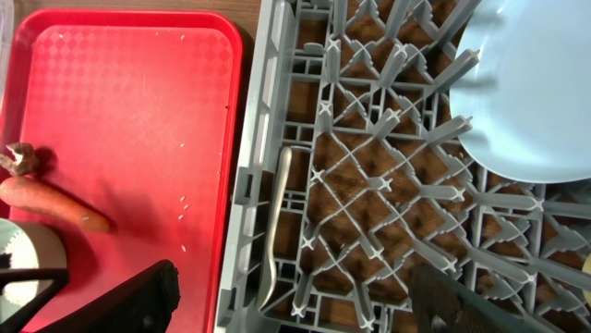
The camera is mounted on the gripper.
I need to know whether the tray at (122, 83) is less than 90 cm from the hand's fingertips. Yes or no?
yes
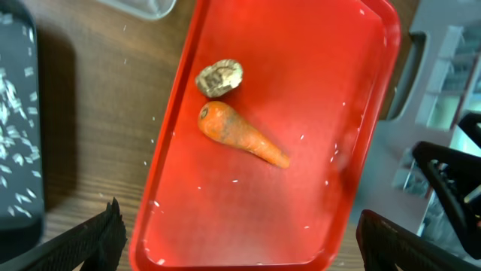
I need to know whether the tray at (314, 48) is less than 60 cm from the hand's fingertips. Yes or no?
yes
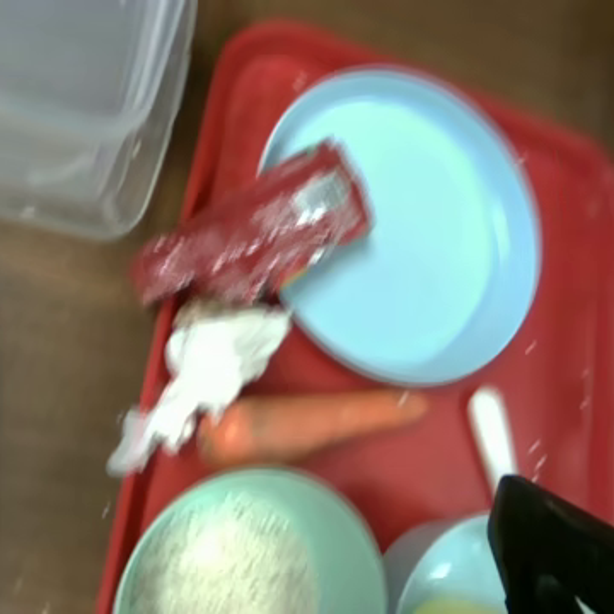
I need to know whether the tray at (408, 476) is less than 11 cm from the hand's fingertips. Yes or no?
no
